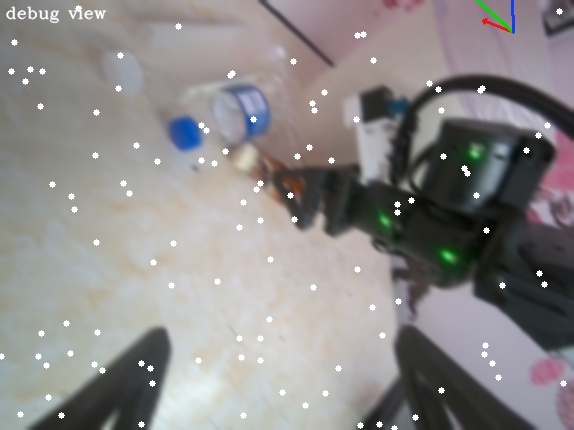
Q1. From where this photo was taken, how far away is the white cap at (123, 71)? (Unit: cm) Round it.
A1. 19 centimeters

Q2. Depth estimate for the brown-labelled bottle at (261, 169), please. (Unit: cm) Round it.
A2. 31 centimeters

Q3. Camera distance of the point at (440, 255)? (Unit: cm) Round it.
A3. 21 centimeters

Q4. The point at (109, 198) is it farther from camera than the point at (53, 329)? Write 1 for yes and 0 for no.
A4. 1

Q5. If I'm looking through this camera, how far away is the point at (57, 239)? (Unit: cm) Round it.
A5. 18 centimeters

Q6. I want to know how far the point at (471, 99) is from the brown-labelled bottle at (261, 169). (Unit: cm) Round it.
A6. 24 centimeters

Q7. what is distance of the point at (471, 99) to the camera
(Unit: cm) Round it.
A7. 25 centimeters

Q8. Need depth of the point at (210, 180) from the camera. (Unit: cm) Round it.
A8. 29 centimeters

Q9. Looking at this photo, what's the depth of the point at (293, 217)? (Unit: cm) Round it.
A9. 27 centimeters

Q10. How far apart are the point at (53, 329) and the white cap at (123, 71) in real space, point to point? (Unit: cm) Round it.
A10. 19 centimeters

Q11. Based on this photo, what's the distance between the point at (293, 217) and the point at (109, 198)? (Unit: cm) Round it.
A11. 17 centimeters

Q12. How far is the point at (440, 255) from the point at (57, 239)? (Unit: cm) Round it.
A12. 31 centimeters

